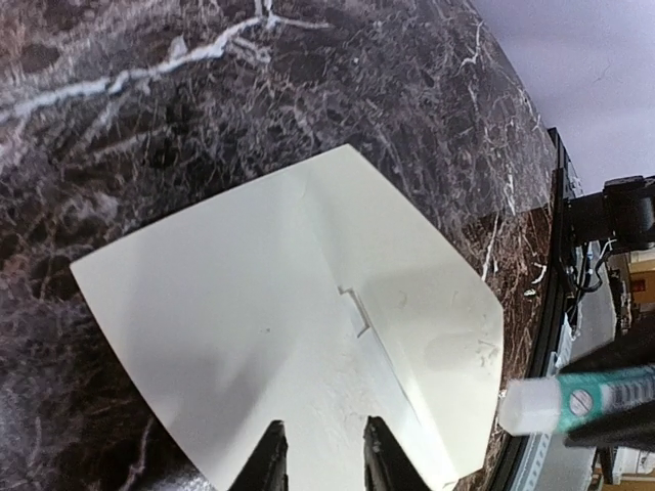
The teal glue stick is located 7.9 centimeters from the end effector's fingertips.
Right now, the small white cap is 7.0 centimeters from the gripper tips.
